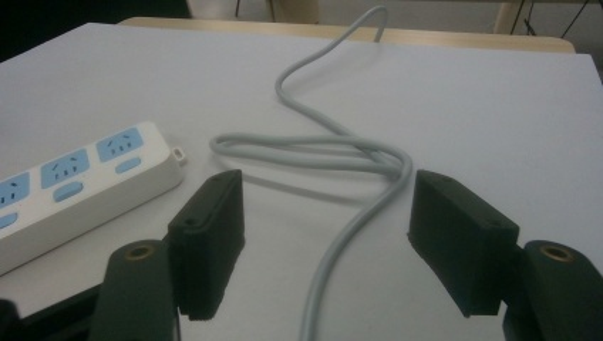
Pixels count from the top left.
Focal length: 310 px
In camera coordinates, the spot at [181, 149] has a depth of 27.6 cm.
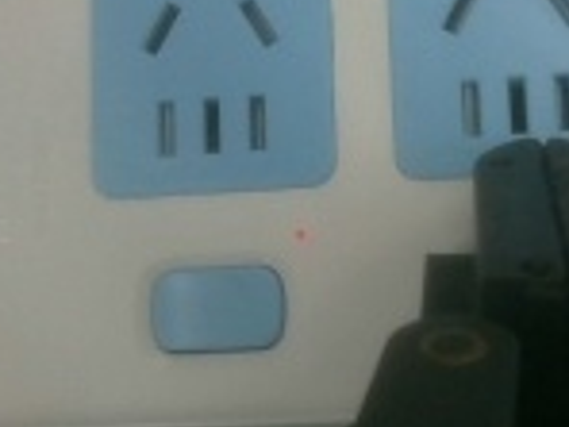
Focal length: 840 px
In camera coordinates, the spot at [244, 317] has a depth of 11.5 cm.
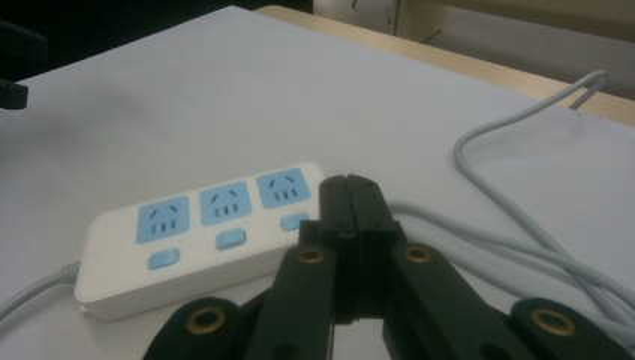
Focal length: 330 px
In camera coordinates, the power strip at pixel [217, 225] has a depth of 21.2 cm.
